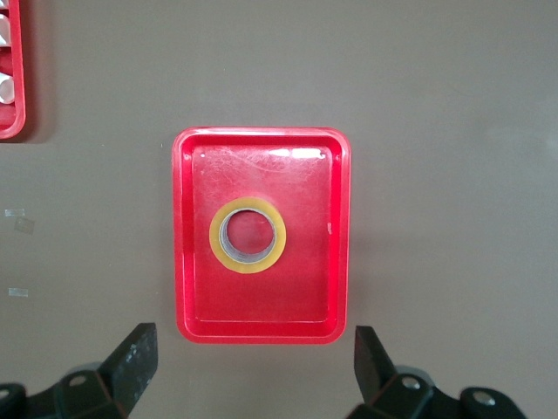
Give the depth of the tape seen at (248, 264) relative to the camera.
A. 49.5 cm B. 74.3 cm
A. 49.5 cm
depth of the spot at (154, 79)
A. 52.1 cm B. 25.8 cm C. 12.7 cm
A. 52.1 cm
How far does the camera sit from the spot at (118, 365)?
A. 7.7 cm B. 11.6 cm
B. 11.6 cm
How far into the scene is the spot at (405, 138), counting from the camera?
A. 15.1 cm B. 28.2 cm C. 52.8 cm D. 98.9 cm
C. 52.8 cm
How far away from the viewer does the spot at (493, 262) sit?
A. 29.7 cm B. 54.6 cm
B. 54.6 cm
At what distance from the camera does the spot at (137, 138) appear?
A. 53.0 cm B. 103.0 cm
A. 53.0 cm
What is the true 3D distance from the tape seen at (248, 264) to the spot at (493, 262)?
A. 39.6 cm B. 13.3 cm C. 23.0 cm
A. 39.6 cm
